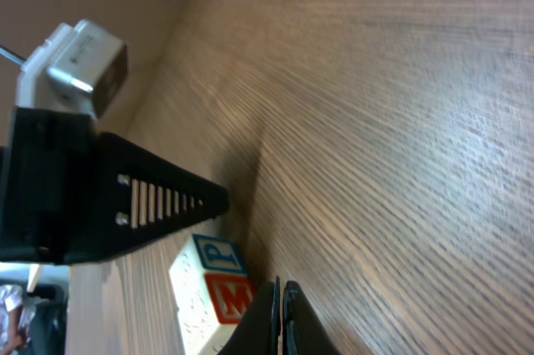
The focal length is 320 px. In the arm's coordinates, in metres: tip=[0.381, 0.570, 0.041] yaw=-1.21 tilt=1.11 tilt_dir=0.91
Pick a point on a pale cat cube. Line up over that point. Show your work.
Pale cat cube: at (214, 292)
Going straight down, the gripper lands at: (367, 303)
Gap right in the picture ≈ -0.069 m
Gap up in the picture ≈ 0.007 m
Picture right, in the arm's axes = (cos(yaw), sin(yaw)) = (cos(-1.21), sin(-1.21)) = (0.353, -0.936)
Picture up, in the arm's axes = (-sin(yaw), cos(yaw)) = (0.936, 0.353)
Move = gap right × picture right + gap up × picture up = -0.069 × (0.353, -0.936) + 0.007 × (0.936, 0.353) = (-0.018, 0.067) m
New position = tip + move = (0.381, 0.570) + (-0.018, 0.067) = (0.363, 0.637) m
Distance to move = √((-0.018)² + 0.067²) = 0.069 m
Lined up before moving (within 0.02 m)? 0.069 ≥ 0.02, so no
